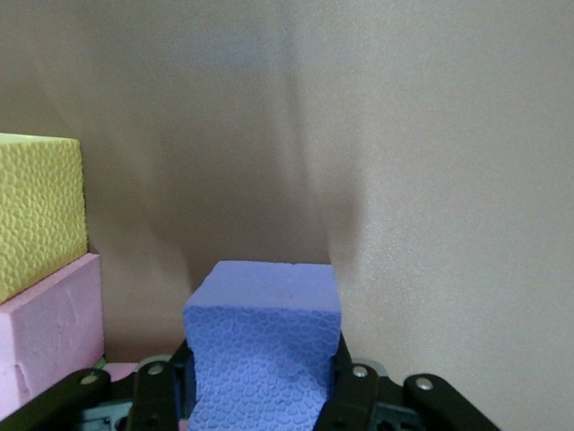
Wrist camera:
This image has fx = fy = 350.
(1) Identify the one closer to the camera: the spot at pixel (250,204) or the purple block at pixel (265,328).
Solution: purple block at pixel (265,328)
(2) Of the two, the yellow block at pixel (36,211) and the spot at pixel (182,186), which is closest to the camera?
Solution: yellow block at pixel (36,211)
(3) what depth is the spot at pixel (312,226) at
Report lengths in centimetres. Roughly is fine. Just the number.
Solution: 17
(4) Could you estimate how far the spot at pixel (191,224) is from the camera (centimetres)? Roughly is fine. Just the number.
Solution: 18
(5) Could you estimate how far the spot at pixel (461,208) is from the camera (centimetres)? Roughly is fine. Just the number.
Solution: 17
